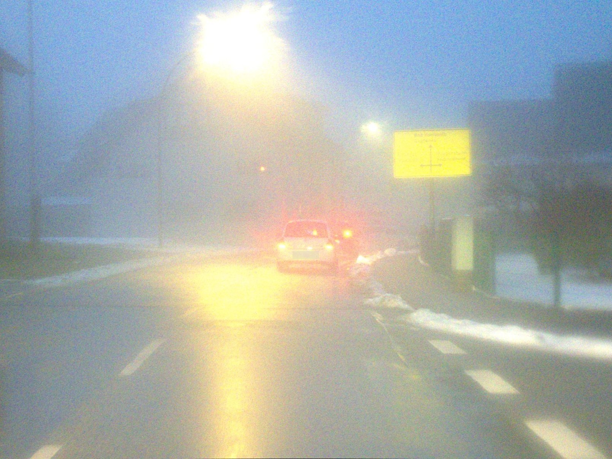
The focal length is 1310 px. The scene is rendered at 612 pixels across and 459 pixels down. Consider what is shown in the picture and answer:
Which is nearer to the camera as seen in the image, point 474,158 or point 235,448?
point 235,448

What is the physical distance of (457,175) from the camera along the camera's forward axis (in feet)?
153

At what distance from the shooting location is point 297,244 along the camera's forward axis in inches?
1358

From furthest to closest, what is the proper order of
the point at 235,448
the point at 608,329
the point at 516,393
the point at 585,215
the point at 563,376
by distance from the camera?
the point at 585,215
the point at 608,329
the point at 563,376
the point at 516,393
the point at 235,448

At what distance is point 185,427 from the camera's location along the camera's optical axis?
889cm

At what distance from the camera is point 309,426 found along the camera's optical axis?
884cm

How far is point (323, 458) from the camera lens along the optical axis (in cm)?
783

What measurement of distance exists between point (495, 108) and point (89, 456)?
39.7m

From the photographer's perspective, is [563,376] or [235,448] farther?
[563,376]

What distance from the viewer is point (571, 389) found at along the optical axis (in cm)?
1093

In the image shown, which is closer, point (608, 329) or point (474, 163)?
point (608, 329)

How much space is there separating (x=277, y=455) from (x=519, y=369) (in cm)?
444

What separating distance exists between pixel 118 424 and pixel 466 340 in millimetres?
6249

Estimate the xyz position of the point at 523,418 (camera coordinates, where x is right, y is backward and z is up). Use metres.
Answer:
(1.57, -9.49, -1.35)

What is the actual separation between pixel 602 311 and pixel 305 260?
17295mm

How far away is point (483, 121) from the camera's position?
1822 inches

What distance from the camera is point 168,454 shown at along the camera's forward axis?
7979 mm

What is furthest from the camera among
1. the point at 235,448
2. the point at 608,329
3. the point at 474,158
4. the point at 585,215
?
the point at 474,158

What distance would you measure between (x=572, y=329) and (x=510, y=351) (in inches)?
79.7

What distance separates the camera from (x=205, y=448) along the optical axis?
8.15 metres

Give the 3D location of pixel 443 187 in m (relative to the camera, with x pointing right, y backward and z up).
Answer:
(4.92, -46.85, 1.48)

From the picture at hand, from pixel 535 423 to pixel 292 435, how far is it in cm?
176

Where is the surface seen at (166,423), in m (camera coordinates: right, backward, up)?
(-0.96, -9.00, -1.33)
